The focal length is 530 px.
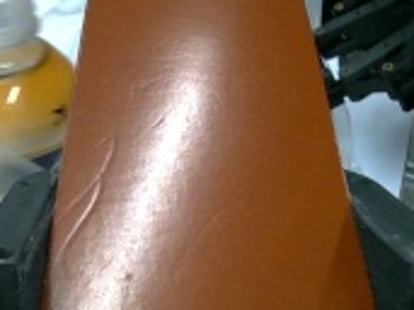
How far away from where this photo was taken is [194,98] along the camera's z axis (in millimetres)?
105

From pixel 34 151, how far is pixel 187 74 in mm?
92

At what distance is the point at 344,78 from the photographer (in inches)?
11.65

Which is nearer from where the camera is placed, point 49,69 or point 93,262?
point 93,262

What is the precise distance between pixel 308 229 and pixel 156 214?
0.025 m

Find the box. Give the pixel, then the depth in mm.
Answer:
(204, 129), 99 mm

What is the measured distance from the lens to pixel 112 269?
0.080 metres

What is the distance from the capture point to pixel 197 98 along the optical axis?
0.343 feet

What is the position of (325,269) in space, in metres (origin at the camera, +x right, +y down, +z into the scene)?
(0.018, 0.018, 0.084)

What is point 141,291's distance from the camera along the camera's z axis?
7.9 centimetres

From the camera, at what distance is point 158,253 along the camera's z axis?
8.3 centimetres

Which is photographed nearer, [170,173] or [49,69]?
[170,173]

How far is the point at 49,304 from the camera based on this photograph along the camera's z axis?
0.076 meters

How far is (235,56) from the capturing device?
0.117 meters

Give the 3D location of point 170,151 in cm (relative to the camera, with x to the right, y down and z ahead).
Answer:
(-0.7, -0.1, 9.5)

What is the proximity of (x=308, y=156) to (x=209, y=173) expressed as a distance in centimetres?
1.8

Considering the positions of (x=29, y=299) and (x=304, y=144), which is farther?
(x=304, y=144)
